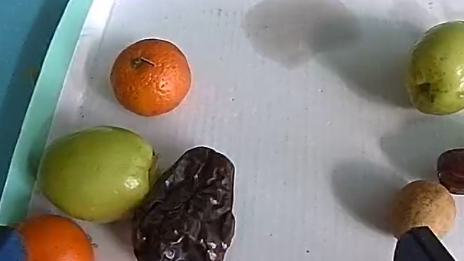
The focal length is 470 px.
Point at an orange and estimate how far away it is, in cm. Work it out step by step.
Pixel: (152, 76)
Edge pixels: (113, 90), (187, 65)
Size in the image = sqrt((187 - 113)^2 + (90 - 65)^2) = 78 px
Real size: about 3.5 cm
Depth = focal length * real size / size in the image = 470 * 3.5 / 78 = 21.1 cm
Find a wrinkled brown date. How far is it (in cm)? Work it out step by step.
Pixel: (181, 222)
Edge pixels: (132, 219), (233, 218)
Size in the image = sqrt((233 - 132)^2 + (219 - 218)^2) = 101 px
Real size: about 3.7 cm
Depth = focal length * real size / size in the image = 470 * 3.7 / 101 = 17.2 cm
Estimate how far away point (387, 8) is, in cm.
23.5
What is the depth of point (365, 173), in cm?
19.0
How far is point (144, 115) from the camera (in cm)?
21.4
